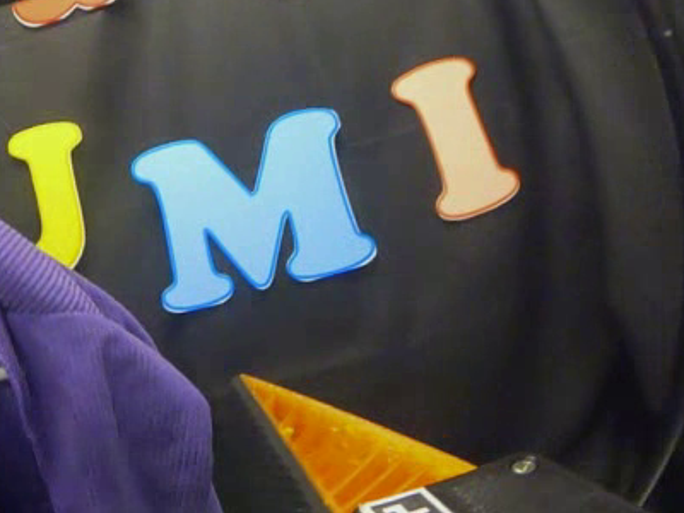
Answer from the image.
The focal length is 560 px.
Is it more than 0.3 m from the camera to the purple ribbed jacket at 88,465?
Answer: No.
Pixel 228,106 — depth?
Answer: Around 0.866 m.
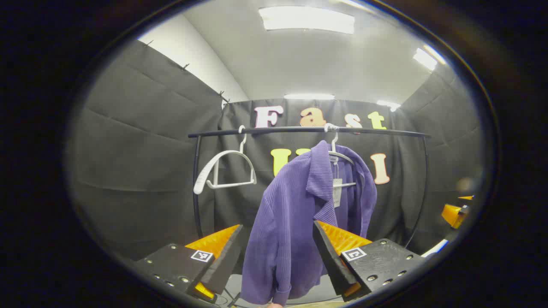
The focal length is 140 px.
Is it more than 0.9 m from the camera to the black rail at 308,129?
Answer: No.
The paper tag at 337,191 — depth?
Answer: Around 0.352 m.
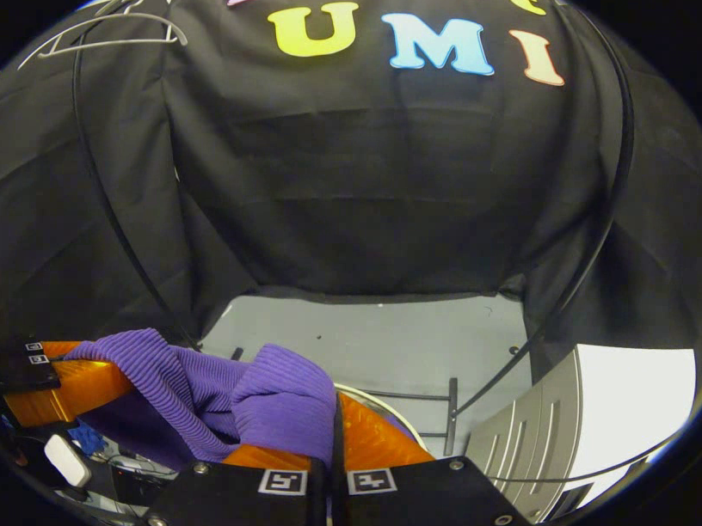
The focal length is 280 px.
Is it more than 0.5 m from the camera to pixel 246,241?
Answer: Yes.
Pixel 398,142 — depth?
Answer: Around 0.828 m.
